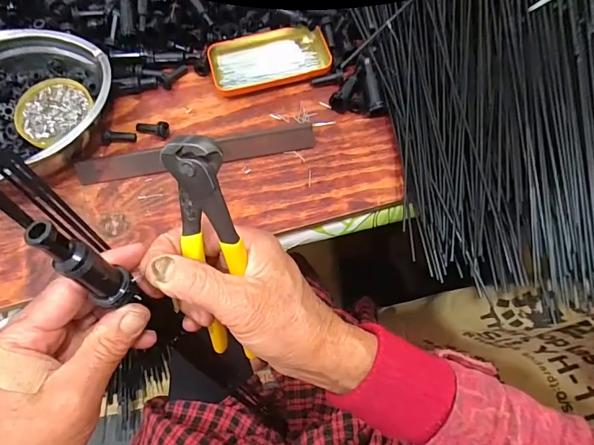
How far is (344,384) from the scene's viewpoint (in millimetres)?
246

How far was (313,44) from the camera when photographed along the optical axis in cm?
52.4

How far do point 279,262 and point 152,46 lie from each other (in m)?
0.398

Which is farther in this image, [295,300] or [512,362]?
[512,362]

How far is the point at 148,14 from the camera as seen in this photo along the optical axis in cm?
50.5

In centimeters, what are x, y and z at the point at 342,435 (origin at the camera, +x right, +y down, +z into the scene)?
(4.7, 22.5, 42.9)

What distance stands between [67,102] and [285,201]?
27.6 cm

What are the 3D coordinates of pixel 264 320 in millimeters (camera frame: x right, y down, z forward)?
(-18, 54, 220)

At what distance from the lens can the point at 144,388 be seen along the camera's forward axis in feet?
3.550

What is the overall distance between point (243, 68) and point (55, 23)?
10.01 inches

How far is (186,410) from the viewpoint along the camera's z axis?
50.2 cm

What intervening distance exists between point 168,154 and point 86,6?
0.442 meters

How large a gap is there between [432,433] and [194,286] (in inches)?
6.88

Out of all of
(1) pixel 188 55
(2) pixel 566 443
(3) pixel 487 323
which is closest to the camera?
(2) pixel 566 443

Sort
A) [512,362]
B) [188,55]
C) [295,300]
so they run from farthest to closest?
1. [512,362]
2. [188,55]
3. [295,300]

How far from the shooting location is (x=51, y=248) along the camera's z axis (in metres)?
0.170

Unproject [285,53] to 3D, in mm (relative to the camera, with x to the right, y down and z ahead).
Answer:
(-16, -218, 519)

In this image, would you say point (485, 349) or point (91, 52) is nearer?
point (91, 52)

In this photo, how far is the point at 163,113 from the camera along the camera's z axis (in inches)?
19.03

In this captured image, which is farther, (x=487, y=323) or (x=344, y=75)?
(x=487, y=323)

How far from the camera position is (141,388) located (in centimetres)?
108.0

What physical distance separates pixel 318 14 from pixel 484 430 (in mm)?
476

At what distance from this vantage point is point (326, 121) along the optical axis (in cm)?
48.4
